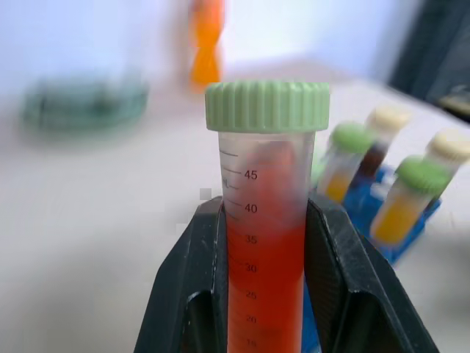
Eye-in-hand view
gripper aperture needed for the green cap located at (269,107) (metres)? I'd say 0.011 m.
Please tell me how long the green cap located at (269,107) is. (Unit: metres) Estimated 0.030 m.
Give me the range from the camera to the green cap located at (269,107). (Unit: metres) Roughly 0.065 m.
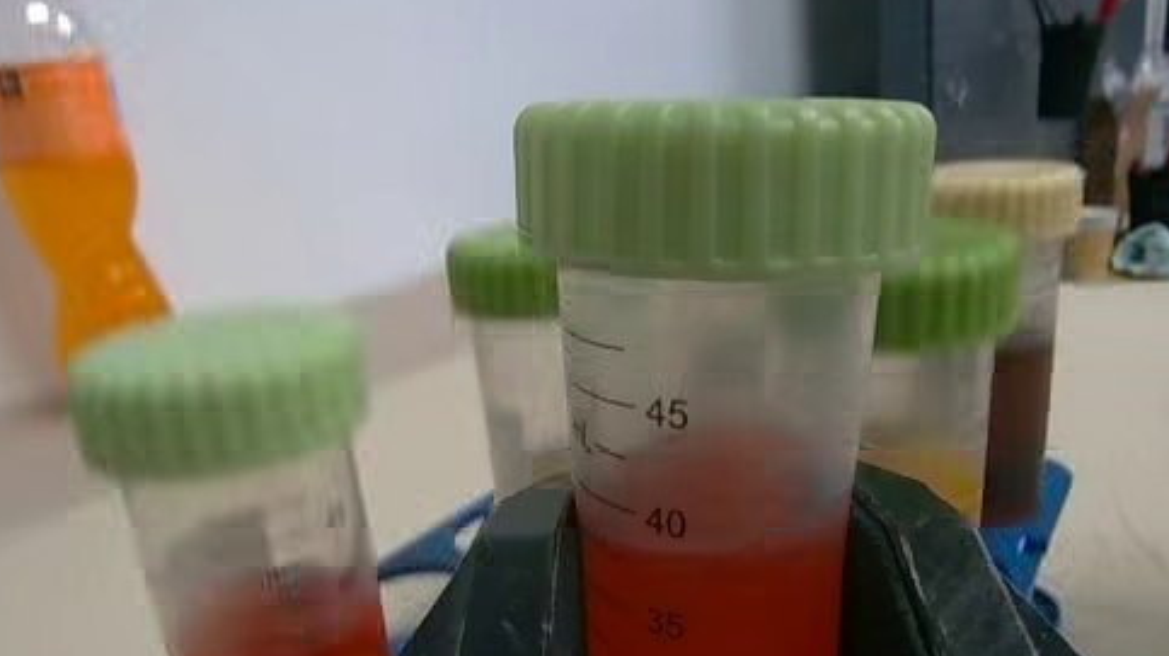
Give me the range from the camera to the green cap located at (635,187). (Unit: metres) Roughly 0.066 m.
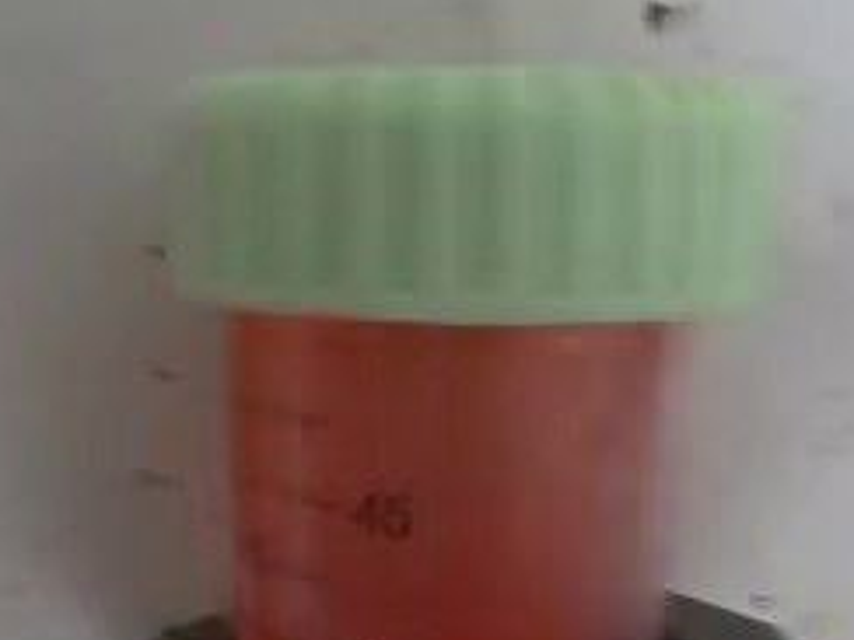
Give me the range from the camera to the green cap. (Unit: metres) Roughly 0.069 m.
